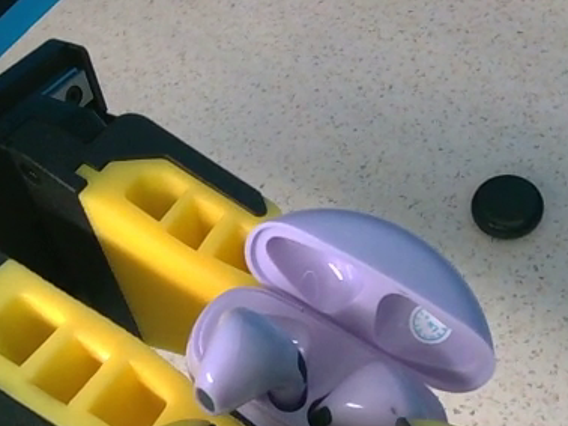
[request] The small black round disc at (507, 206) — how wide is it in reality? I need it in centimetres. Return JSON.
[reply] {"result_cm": 4.9}
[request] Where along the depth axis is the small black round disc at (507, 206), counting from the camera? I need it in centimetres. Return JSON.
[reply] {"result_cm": 41.3}
